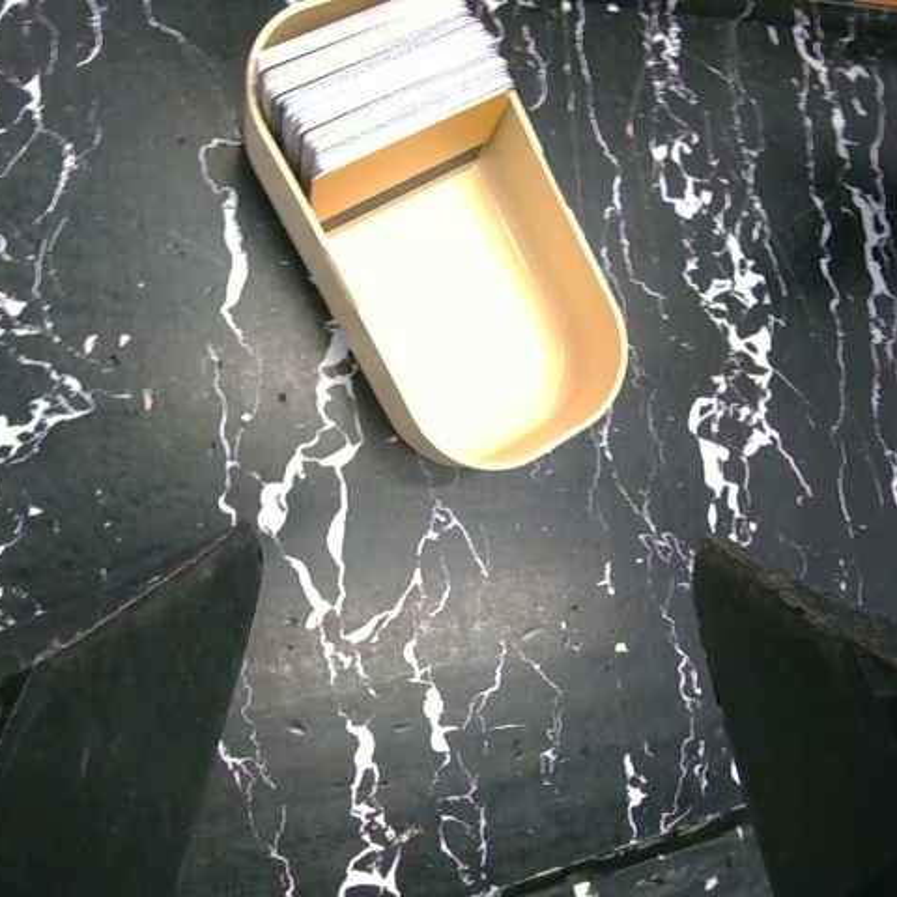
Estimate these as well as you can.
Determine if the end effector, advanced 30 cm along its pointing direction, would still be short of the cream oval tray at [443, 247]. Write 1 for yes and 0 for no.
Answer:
0
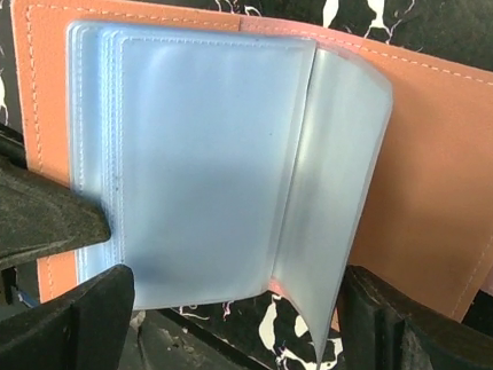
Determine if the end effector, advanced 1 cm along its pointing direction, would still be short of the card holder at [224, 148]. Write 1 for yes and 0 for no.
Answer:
1
